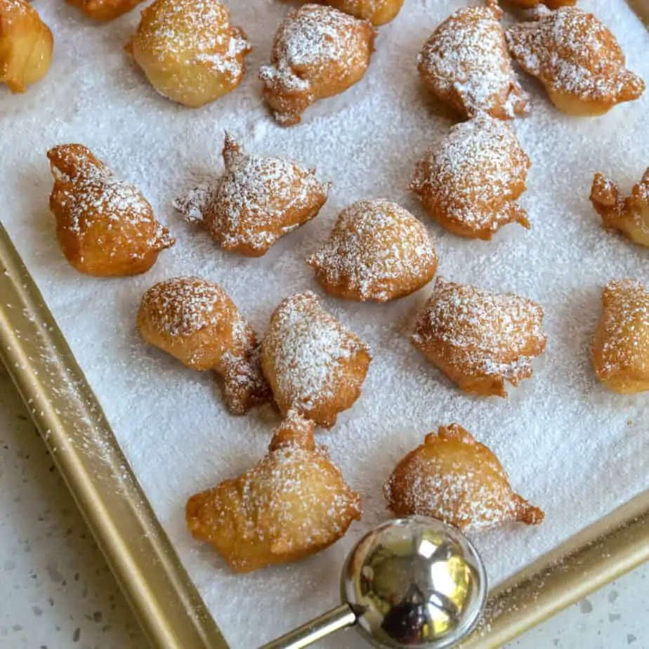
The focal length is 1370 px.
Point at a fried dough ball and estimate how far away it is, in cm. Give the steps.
Pixel: (277, 503)
Endpoints: (204, 540), (338, 471)
Apparent span = √((338 - 204)² + (540 - 471)²) = 151 px
Actual span ≈ 4.8 cm
Depth = focal length × actual span / apparent span = 1370 × 4.8 / 151 = 43.5 cm
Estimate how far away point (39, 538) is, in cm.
46.2
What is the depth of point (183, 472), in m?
0.453
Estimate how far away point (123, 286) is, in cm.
48.2
